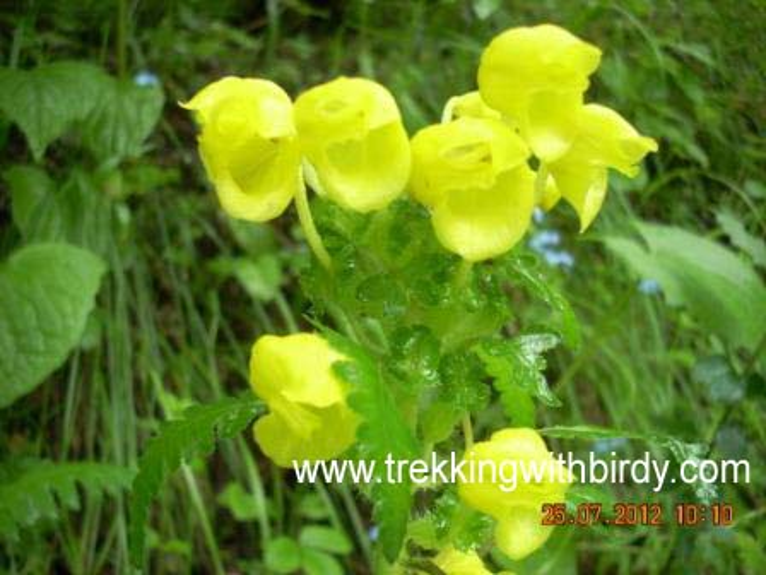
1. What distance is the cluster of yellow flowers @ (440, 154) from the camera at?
32.4 centimeters.
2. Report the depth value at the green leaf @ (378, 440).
30.4 centimeters.
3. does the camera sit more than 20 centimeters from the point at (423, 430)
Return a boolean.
True
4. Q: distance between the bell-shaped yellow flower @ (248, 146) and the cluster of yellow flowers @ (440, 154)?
4.2 centimeters.
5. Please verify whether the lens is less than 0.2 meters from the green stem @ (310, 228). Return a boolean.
False
